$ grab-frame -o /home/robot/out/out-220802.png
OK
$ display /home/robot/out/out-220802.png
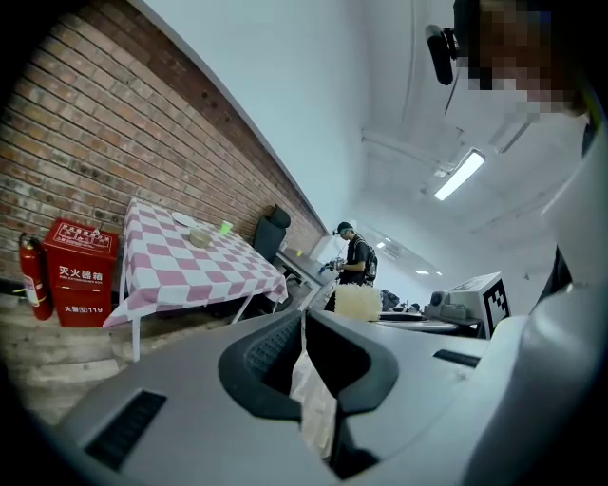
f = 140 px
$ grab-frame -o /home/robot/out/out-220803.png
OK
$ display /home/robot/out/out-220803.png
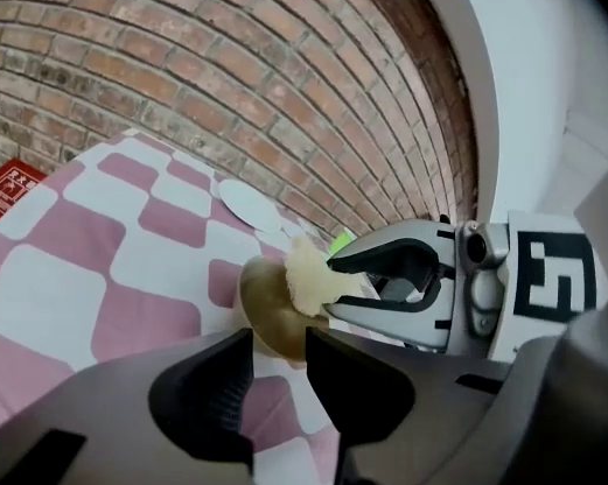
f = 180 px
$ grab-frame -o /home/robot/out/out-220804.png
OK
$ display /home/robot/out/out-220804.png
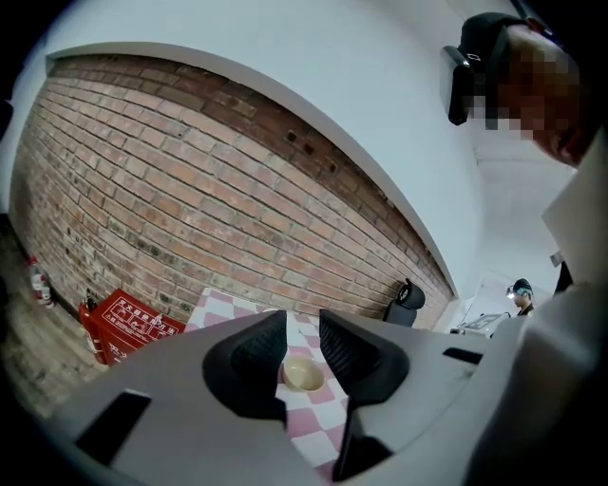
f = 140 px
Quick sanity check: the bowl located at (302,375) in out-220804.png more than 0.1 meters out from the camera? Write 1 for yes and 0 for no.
1

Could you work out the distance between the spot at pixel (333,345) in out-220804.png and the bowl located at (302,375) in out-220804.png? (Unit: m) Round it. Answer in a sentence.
That's roughly 0.4 meters.

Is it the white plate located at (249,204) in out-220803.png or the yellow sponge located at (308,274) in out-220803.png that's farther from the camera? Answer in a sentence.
The white plate lies farther out.

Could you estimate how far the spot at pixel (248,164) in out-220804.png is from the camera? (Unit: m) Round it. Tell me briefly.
Roughly 0.4 meters.

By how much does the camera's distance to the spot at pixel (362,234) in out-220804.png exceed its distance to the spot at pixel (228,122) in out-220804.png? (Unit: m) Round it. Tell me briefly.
Just about 0.3 meters.

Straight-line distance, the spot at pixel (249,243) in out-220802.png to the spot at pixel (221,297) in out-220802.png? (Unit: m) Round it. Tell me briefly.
1.0 meters or so.

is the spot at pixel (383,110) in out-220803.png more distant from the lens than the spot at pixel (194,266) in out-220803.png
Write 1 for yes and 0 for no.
1

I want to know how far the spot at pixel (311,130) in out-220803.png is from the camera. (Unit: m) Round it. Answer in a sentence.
The camera is 0.4 meters from the spot at pixel (311,130) in out-220803.png.

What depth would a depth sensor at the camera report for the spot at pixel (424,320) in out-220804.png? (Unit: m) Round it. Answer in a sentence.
The camera is 1.4 meters from the spot at pixel (424,320) in out-220804.png.

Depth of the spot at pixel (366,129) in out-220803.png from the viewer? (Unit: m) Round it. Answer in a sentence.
It's roughly 0.4 meters from the lens.

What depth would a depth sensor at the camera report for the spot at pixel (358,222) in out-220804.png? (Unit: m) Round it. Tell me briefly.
0.7 meters.

